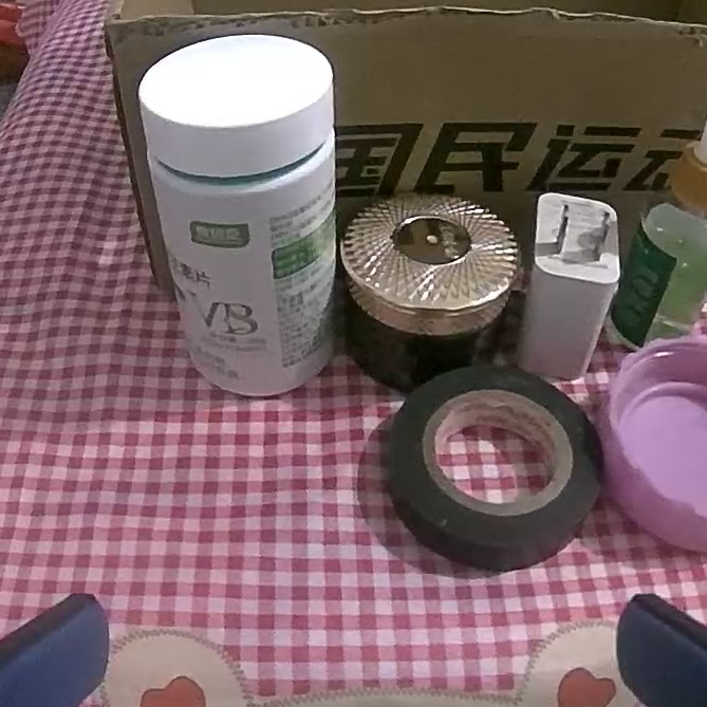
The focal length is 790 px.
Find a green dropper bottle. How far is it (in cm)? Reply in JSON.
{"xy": [673, 247], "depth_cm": 24.5}
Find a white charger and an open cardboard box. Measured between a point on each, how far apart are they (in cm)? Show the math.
White charger: at (571, 299), depth ~ 24.1 cm
Open cardboard box: at (568, 162), depth ~ 25.7 cm
Gap in the image plane ~ 5.1 cm
Depth gap = 25.7 - 24.1 = 1.6 cm
Total distance = sqrt(gap in the image plane**2 + depth gap**2) = sqrt(5.1**2 + 1.6**2) = 5.3 cm
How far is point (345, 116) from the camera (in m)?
0.232
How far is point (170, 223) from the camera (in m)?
0.205
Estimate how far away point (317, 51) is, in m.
0.198
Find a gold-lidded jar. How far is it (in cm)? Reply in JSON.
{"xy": [427, 287], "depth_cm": 24.0}
